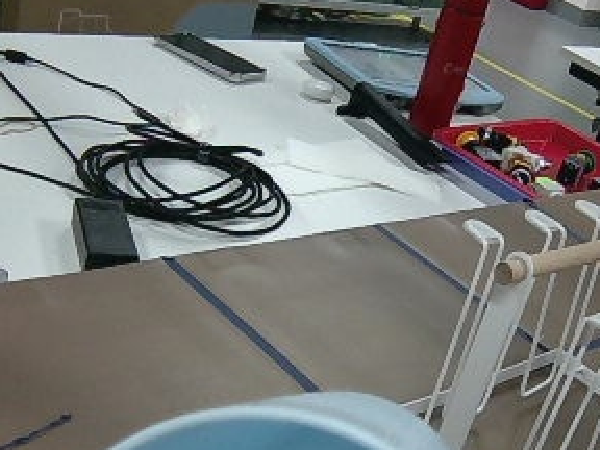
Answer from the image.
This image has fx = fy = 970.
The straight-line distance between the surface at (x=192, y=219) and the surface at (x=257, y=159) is 0.217 m.
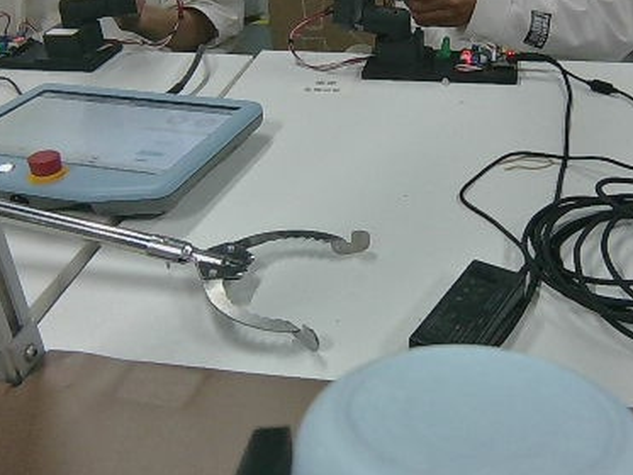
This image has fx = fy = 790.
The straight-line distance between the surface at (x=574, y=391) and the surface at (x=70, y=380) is 0.386 m.
